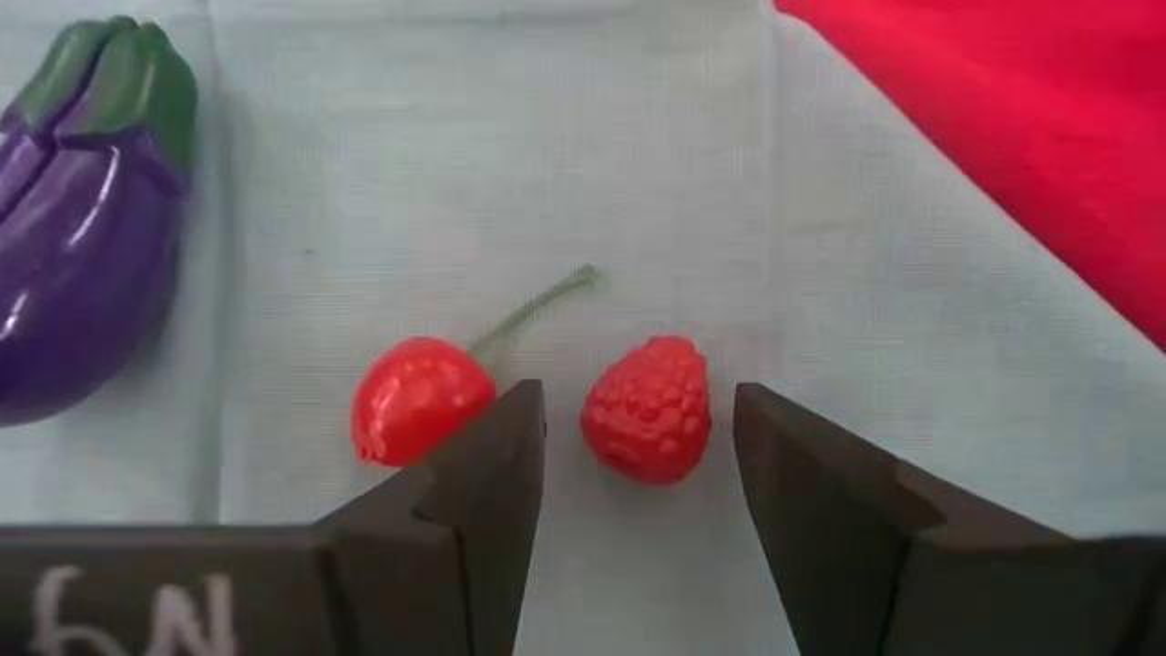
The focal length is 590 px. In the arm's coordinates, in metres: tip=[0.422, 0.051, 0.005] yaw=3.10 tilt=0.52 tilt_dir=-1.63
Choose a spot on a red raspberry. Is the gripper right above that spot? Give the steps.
Red raspberry: at (649, 410)
Spot straight below the gripper: (639, 425)
Offset right in the picture ≈ 0.000 m
Offset up in the picture ≈ 0.002 m
Picture right, in the arm's axes = (cos(yaw), sin(yaw)) = (cos(3.10), sin(3.10)) = (-0.999, 0.042)
Picture up, in the arm's axes = (-sin(yaw), cos(yaw)) = (-0.042, -0.999)
Move = offset right × picture right + offset up × picture up = 0.000 × (-0.999, 0.042) + 0.002 × (-0.042, -0.999) = (0.000, -0.002) m
New position = tip + move = (0.422, 0.051) + (0.000, -0.002) = (0.422, 0.049) m
Distance to move = √(0.000² + (-0.002)²) = 0.002 m
Lined up (within 0.02 m)? 0.002 < 0.02, so yes
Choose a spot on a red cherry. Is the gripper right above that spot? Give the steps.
Red cherry: at (419, 396)
Spot straight below the gripper: (639, 425)
Offset right in the picture ≈ -0.038 m
Offset up in the picture ≈ 0.004 m
Picture right, in the arm's axes = (cos(yaw), sin(yaw)) = (cos(3.10), sin(3.10)) = (-0.999, 0.042)
Picture up, in the arm's axes = (-sin(yaw), cos(yaw)) = (-0.042, -0.999)
Move = offset right × picture right + offset up × picture up = -0.038 × (-0.999, 0.042) + 0.004 × (-0.042, -0.999) = (0.038, -0.006) m
New position = tip + move = (0.422, 0.051) + (0.038, -0.006) = (0.460, 0.045) m
Distance to move = √(0.038² + (-0.006)²) = 0.038 m
Lined up (within 0.02 m)? 0.038 ≥ 0.02, so no
